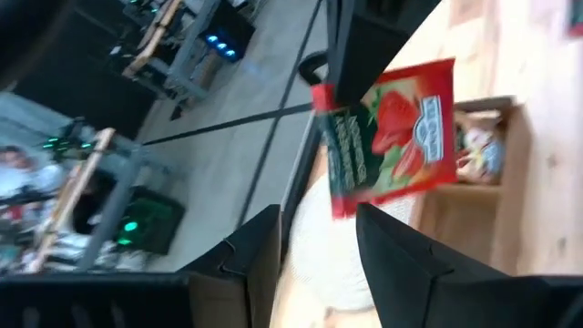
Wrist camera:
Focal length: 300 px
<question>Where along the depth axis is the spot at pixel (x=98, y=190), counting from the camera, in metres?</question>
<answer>2.718 m</answer>
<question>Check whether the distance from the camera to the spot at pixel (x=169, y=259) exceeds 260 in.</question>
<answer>no</answer>
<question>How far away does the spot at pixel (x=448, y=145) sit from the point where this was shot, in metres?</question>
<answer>0.144 m</answer>
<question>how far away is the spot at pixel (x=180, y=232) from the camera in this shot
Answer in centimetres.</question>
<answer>279.9 cm</answer>
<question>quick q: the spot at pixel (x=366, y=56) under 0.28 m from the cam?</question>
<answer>yes</answer>
